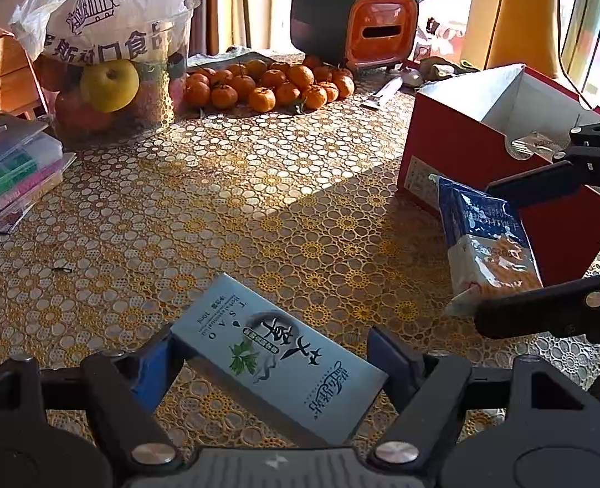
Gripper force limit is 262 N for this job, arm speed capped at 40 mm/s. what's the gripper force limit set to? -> The gripper force limit is 262 N.
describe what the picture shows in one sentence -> A black gripper is around a pale blue box on a table with a lacy patterned cover, with a red box, a blue and clear packet, a row of small orange fruit and a bag of fruit around it.
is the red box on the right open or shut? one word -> Open
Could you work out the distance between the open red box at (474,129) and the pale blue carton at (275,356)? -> roughly 273 mm
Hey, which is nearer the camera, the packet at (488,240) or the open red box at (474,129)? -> Going with the packet.
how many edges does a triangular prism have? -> Nine edges
